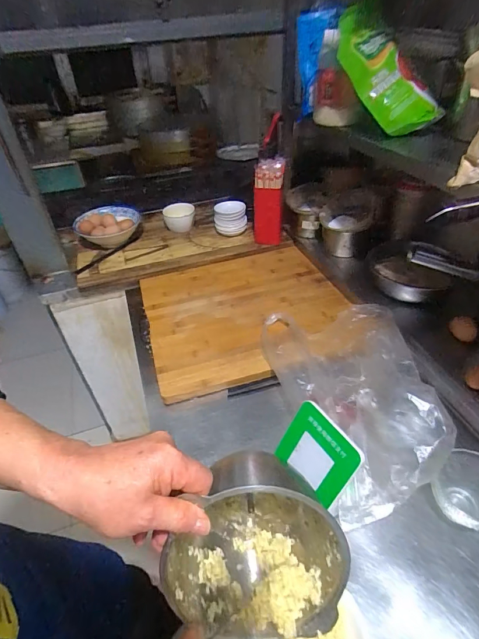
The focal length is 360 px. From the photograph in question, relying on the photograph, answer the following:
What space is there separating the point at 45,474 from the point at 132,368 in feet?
2.975

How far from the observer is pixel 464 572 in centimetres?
48.3

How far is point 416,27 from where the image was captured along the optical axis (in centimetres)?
61.3

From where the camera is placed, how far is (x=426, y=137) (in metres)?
0.699

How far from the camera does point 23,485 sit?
297 millimetres

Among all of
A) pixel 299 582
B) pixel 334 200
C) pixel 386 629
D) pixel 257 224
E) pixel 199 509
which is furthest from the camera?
pixel 257 224

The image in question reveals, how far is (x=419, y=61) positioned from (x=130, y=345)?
98.9 centimetres

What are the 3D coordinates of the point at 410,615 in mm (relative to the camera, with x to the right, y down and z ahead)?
(209, 361, 444)

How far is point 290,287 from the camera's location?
3.032 ft

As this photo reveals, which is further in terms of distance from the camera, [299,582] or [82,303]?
[82,303]

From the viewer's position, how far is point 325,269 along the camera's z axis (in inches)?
39.92

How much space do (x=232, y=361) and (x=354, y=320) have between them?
9.92 inches

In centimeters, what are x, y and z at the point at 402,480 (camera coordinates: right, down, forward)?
(21.2, 21.0, 47.4)

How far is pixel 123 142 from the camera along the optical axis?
2372 millimetres

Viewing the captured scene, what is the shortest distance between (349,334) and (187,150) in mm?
1817

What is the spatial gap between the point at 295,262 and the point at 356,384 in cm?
49.7

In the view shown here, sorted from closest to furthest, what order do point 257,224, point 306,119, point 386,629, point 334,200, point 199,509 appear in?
point 199,509 < point 386,629 < point 306,119 < point 334,200 < point 257,224

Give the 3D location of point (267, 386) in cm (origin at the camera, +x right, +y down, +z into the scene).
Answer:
(5.5, 13.4, 72.2)

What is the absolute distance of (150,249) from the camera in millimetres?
1092

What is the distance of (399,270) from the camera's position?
837mm

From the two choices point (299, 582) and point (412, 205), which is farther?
point (412, 205)

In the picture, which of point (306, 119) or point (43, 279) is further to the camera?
point (43, 279)

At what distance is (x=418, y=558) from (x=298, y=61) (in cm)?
100.0
